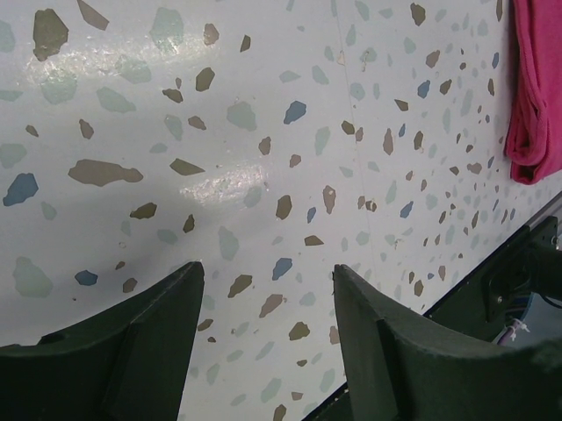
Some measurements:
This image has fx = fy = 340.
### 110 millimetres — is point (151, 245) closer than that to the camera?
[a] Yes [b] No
b

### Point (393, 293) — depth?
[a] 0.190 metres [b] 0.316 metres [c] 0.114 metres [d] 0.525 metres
b

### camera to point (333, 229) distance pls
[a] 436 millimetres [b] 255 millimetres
b

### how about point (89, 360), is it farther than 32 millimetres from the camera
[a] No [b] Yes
b

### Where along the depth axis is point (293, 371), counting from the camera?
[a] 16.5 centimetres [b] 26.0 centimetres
b

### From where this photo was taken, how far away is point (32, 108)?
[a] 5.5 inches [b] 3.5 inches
a

